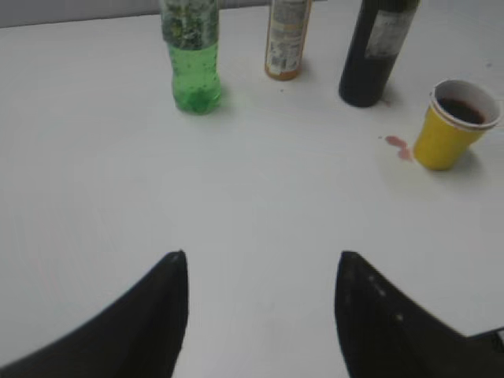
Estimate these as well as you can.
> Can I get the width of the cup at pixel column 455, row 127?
6.0 cm
